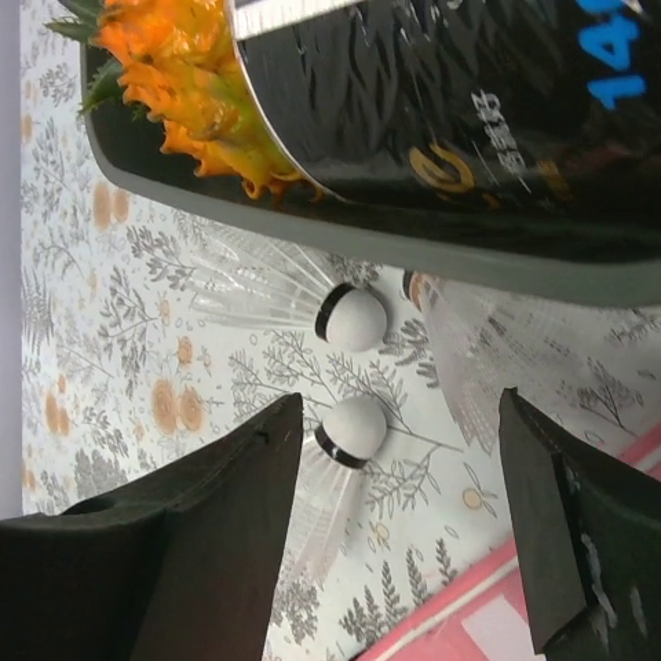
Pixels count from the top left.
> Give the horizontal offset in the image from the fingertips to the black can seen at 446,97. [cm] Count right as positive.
0.9
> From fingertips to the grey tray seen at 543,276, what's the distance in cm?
5.7
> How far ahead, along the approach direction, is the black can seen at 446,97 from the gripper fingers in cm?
1.2
